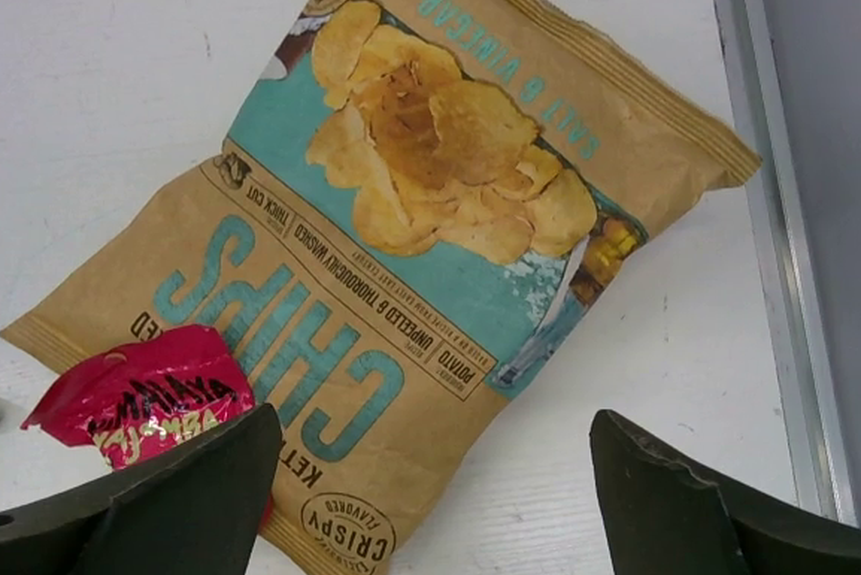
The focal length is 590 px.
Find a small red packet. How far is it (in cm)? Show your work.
Pixel: (138, 406)
Edges: (57, 439), (230, 354)
Apparent size = √((230 - 57)² + (439 - 354)²) = 193 px
True size ≈ 8.2 cm
Depth = focal length · true size / apparent size = 590 · 8.2 / 193 = 25.1 cm
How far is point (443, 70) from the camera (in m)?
0.22
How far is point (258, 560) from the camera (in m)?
0.29
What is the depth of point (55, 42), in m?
0.30
